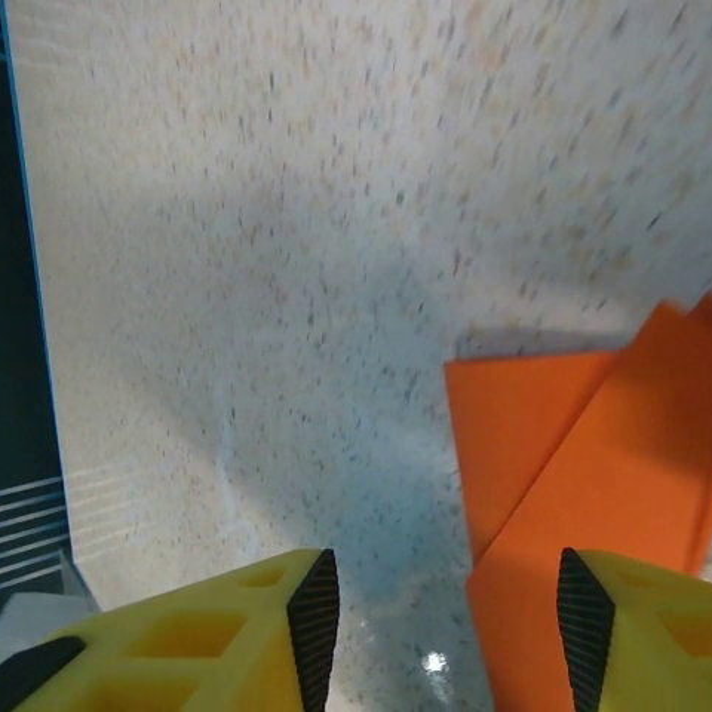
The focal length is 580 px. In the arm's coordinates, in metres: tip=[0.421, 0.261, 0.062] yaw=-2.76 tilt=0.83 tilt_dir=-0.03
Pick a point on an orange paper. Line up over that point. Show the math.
Orange paper: at (591, 451)
Where the gripper would land: (607, 493)
Offset right in the image ~ -0.004 m
Offset up in the image ~ 0.008 m
Image right, in the arm's axes = (cos(yaw), sin(yaw)) = (cos(-2.76), sin(-2.76)) = (-0.928, -0.372)
Image up, in the arm's axes = (-sin(yaw), cos(yaw)) = (0.372, -0.928)
Move = offset right * image right + offset up * image up = -0.004 * (-0.928, -0.372) + 0.008 * (0.372, -0.928) = (0.007, -0.006) m
Target = tip + move = (0.421, 0.261) + (0.007, -0.006) = (0.428, 0.255) m
Distance to move = sqrt(0.007**2 + (-0.006)**2) = 0.009 m
Lined up to begin with (within 0.02 m)? 0.009 < 0.02, so yes
